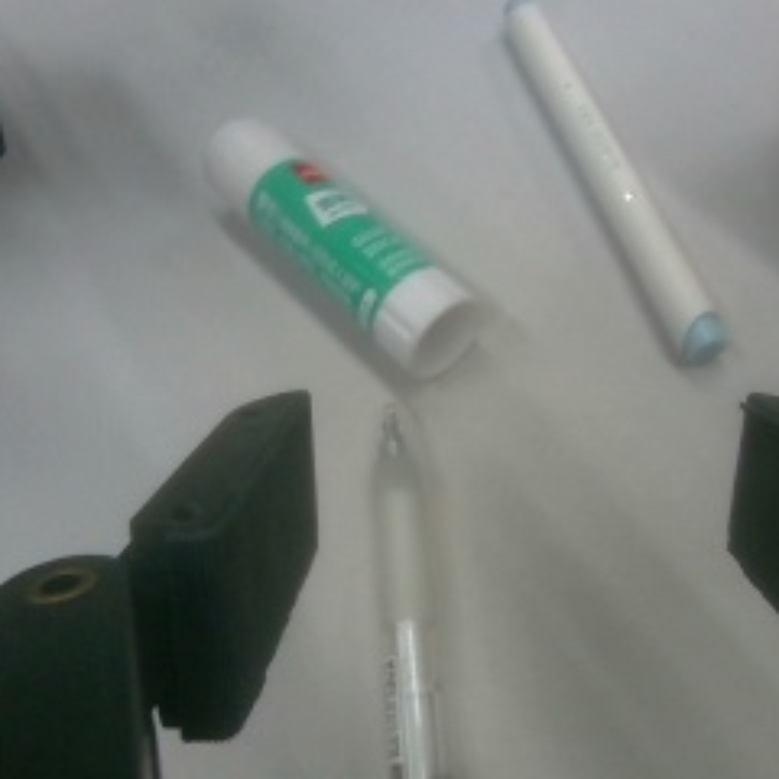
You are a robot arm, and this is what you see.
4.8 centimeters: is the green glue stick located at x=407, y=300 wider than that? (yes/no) No.
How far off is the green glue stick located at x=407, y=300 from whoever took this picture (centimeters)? 16.9
